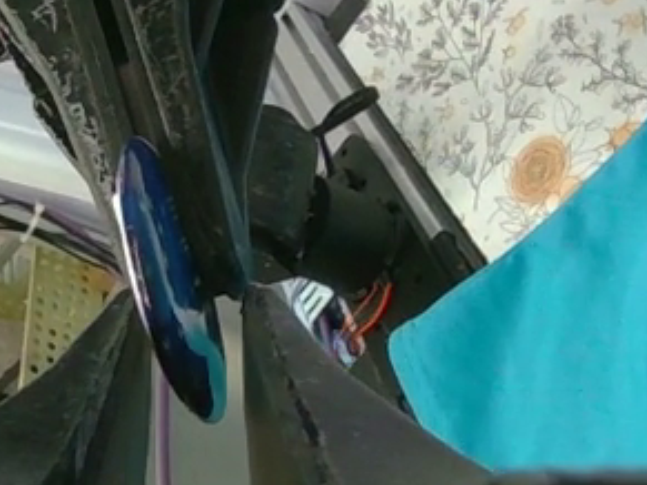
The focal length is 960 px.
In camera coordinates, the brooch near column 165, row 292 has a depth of 0.130 metres.
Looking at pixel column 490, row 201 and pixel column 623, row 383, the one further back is pixel column 490, row 201.
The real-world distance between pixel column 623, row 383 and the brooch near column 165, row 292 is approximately 0.363 metres.
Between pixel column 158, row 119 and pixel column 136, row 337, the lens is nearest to pixel column 136, row 337.
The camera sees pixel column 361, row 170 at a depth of 0.663 metres.
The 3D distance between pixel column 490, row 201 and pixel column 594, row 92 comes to 0.084 metres.
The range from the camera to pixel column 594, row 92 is 0.529 metres.
